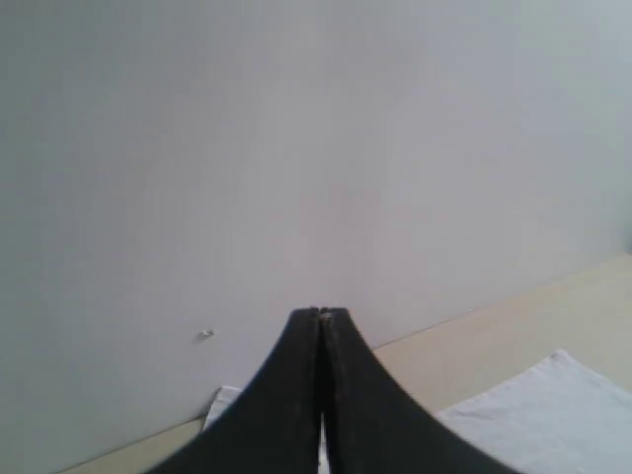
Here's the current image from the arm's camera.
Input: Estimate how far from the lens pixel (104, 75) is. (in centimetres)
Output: That's 43.2 centimetres.
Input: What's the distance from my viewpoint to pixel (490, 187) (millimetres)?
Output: About 750 millimetres.
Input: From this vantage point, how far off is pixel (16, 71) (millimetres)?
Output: That's 399 millimetres.
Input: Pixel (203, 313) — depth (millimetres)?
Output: Somewhere near 591 millimetres.
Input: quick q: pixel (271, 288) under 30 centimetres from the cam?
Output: no
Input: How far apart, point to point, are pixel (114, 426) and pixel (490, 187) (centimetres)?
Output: Close to 61.2 centimetres.
